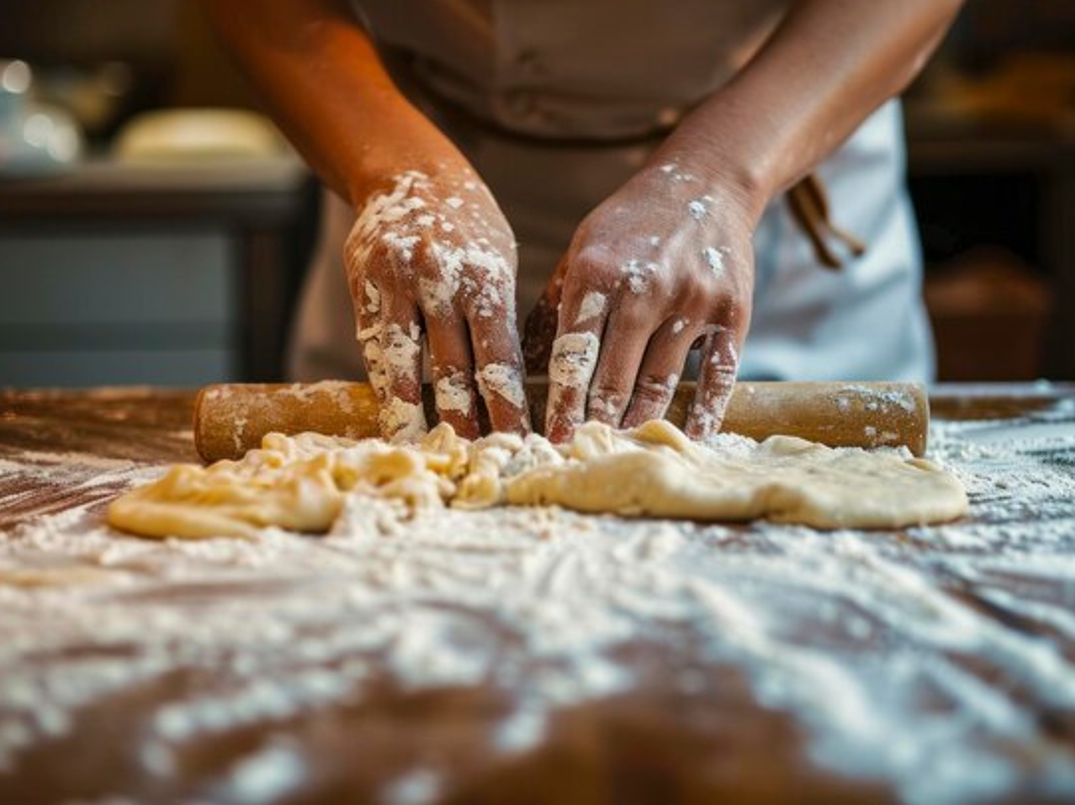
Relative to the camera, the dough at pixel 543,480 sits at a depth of 105.4cm.
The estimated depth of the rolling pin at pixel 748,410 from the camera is 119.3cm.
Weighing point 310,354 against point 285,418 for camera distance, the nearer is point 285,418.
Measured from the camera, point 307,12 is 134.6cm away.
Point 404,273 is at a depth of 114.6cm.
